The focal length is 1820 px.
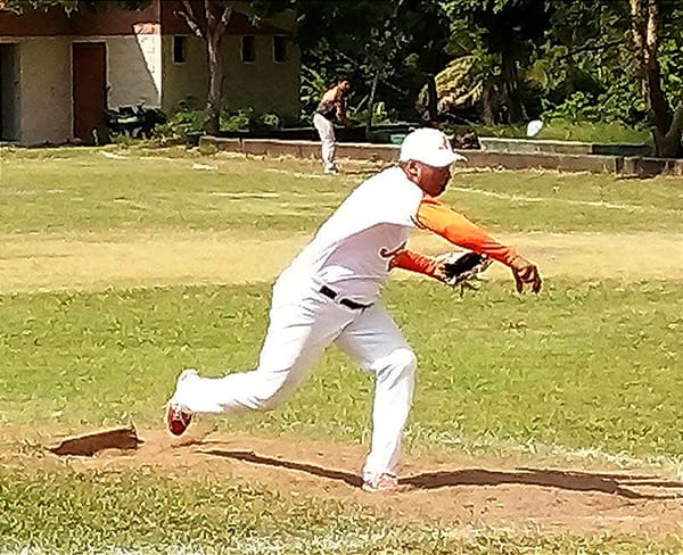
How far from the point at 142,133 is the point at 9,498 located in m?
36.7

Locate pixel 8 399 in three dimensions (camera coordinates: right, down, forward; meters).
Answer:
(-2.13, 0.78, 11.64)

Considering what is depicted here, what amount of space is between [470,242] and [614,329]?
7.03m

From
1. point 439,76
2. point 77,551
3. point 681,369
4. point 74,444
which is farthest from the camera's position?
point 439,76

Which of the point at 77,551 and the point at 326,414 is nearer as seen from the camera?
the point at 77,551

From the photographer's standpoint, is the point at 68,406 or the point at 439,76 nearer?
the point at 68,406

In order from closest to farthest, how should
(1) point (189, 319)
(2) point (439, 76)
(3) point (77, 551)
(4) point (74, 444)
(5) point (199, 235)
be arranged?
1. (3) point (77, 551)
2. (4) point (74, 444)
3. (1) point (189, 319)
4. (5) point (199, 235)
5. (2) point (439, 76)

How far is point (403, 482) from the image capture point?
901 cm

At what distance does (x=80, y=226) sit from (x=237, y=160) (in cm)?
1401

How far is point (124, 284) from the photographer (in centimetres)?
1753

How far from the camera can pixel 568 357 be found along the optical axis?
13328mm

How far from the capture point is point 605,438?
34.7 feet

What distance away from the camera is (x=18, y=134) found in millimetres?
47250

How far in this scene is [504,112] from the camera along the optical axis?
50625 millimetres

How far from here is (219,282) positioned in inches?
701

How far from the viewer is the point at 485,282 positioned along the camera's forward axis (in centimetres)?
1792

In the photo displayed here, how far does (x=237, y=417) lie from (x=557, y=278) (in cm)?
746

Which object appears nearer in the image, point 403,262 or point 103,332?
point 403,262

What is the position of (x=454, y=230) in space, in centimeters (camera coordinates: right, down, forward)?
(50, -21, 798)

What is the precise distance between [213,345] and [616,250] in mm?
7992

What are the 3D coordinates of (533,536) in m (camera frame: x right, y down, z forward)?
(0.81, 1.09, 7.70)

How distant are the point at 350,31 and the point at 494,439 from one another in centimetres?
3483

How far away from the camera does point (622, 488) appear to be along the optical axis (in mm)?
9094
